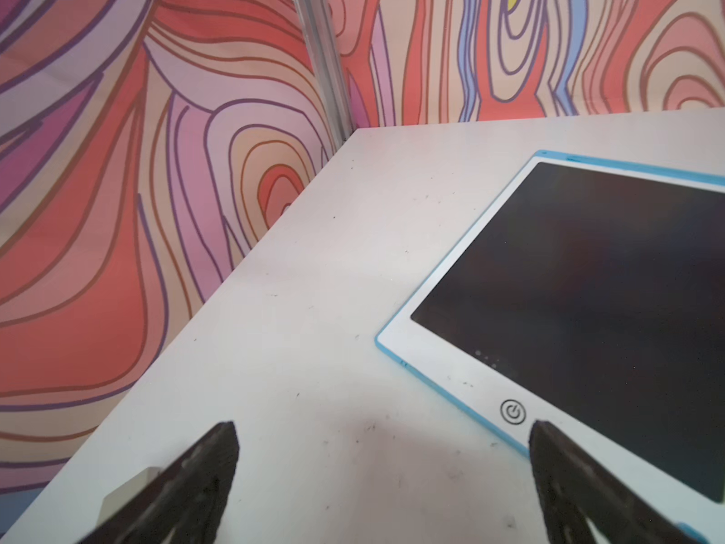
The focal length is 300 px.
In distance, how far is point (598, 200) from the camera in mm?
251

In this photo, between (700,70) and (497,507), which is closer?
(497,507)

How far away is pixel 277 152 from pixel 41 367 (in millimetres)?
308

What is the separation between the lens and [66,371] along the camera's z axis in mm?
250

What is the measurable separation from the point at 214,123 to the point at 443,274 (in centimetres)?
29.2

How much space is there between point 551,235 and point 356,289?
0.164 m

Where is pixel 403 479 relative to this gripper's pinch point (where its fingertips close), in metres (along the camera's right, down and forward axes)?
(0.017, 0.052, 0.063)

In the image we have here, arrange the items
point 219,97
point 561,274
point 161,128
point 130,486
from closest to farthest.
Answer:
1. point 130,486
2. point 561,274
3. point 161,128
4. point 219,97

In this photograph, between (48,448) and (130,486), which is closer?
(130,486)

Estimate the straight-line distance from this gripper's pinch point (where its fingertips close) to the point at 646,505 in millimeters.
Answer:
64

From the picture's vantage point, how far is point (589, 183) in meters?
0.269

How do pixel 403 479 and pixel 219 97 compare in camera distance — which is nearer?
pixel 403 479

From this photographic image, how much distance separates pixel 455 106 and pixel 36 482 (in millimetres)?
581

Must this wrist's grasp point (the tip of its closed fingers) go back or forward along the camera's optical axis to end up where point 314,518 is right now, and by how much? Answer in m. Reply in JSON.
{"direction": "forward", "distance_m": 0.063}

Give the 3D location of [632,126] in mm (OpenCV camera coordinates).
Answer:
(301, -152, 321)

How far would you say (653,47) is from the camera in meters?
0.327

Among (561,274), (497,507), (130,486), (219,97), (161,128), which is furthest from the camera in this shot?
(219,97)

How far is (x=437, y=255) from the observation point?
25.9 cm

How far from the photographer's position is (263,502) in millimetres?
170

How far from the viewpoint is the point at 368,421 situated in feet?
0.600

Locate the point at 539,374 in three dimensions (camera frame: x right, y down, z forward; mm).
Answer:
(103, 56, 172)

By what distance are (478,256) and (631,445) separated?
0.467 feet

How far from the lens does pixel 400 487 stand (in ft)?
0.514

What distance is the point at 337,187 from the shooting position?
39.1 cm

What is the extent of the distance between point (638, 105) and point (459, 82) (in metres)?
0.226

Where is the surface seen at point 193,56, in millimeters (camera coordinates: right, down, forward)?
(-172, -207, 319)

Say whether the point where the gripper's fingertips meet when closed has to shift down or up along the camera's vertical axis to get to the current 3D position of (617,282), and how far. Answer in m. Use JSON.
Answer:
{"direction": "up", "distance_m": 0.043}
